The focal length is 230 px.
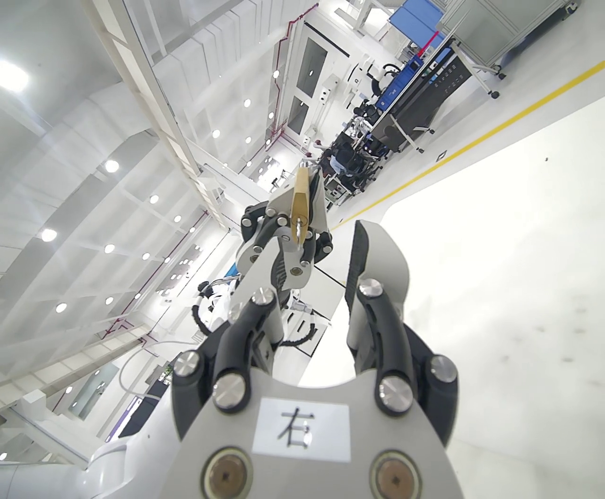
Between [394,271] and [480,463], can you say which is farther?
[480,463]

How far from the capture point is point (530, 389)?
0.560ft

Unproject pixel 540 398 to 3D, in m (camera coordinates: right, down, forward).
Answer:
(0.192, 0.130, 0.161)

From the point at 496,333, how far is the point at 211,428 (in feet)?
0.951

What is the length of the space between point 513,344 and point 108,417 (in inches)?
330.06

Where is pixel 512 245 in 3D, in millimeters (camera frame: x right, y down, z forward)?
(258, 10, 267)

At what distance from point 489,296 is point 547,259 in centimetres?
6.9

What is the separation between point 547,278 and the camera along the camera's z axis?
209 mm

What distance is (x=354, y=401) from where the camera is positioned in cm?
6.0

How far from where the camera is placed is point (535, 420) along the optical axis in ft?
0.507

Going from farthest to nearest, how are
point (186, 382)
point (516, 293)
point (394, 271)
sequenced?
point (516, 293) > point (394, 271) > point (186, 382)

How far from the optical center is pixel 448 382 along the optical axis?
6.9cm

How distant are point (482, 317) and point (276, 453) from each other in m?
0.297

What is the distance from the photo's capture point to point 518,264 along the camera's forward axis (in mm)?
246

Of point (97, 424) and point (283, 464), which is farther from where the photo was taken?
point (97, 424)

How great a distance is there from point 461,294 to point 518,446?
0.175 meters

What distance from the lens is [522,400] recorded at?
6.73 inches

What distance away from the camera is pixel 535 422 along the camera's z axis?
15.4cm

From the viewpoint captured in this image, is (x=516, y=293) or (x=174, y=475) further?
(x=516, y=293)

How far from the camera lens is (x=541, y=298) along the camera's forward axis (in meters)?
0.204

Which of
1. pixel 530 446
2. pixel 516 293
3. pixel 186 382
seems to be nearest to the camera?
pixel 186 382

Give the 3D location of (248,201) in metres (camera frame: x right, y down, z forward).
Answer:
(-1.283, -0.873, 5.357)

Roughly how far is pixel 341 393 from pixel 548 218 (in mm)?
331
